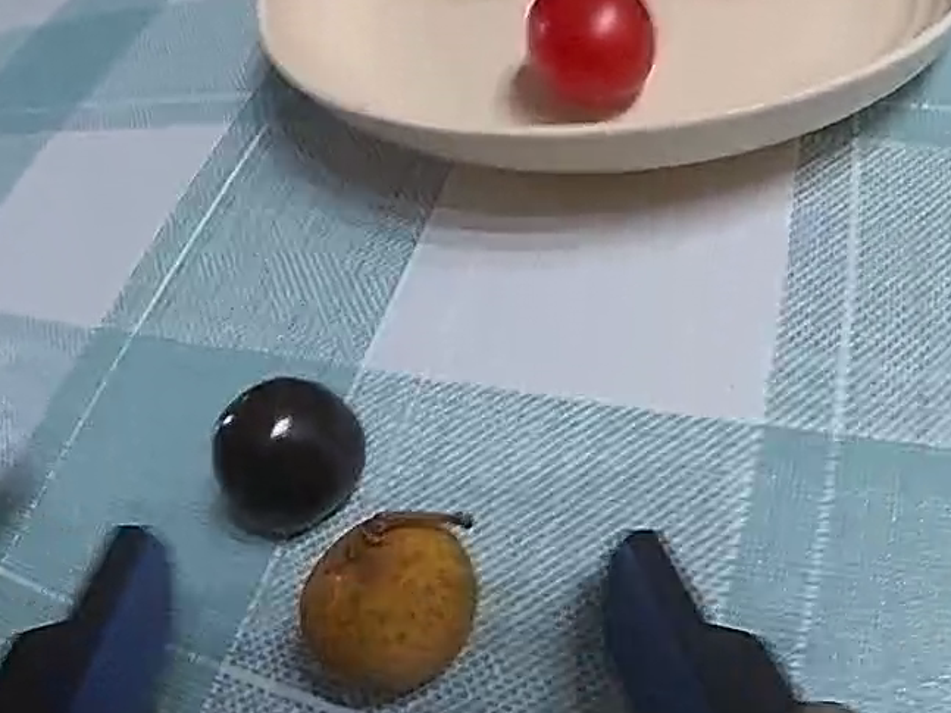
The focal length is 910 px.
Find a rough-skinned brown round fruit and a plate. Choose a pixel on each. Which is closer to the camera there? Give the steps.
Rough-skinned brown round fruit: at (394, 588), depth ≈ 11.7 cm
Plate: at (410, 52), depth ≈ 23.2 cm
Depths: 11.7 < 23.2
Answer: rough-skinned brown round fruit
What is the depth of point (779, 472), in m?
0.132
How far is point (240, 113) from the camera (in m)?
0.249
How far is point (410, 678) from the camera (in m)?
0.118
